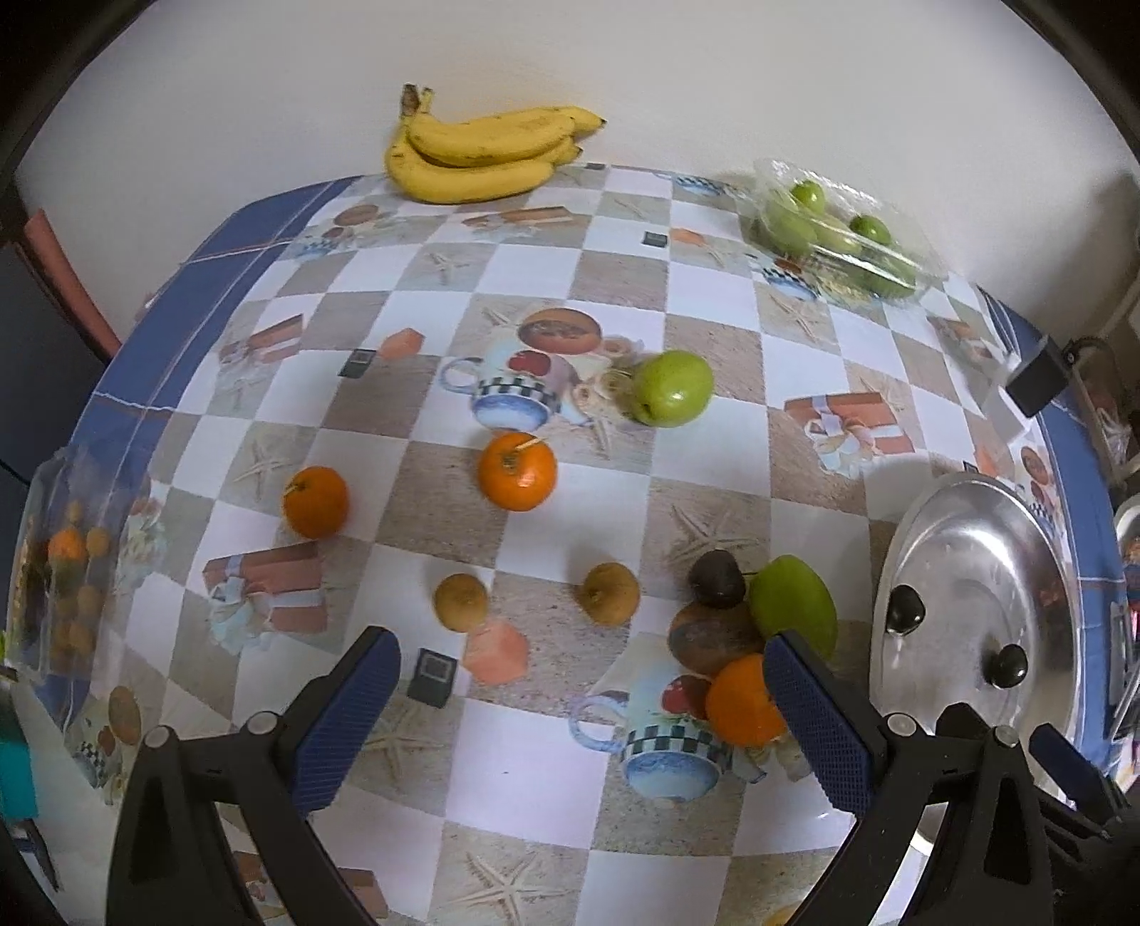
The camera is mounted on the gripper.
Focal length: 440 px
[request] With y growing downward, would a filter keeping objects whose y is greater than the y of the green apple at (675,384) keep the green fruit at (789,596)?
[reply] yes
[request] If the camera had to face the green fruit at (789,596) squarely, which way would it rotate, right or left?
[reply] right
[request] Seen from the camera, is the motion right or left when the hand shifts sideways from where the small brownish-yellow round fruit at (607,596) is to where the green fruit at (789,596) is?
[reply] right
